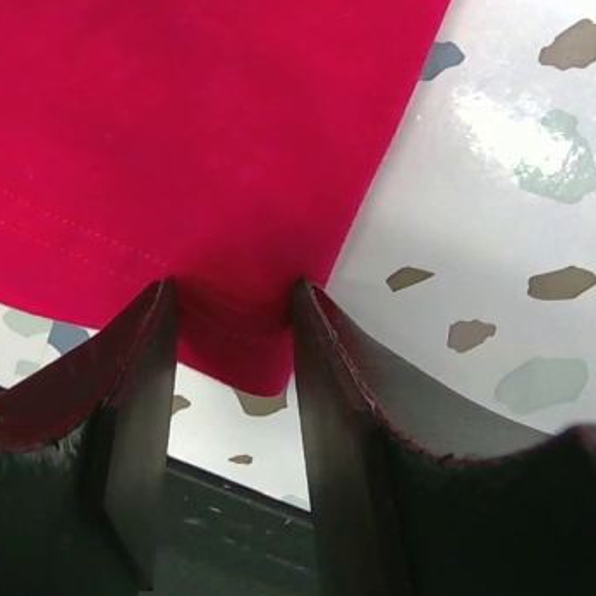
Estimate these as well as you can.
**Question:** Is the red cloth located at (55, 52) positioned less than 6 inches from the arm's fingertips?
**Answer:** yes

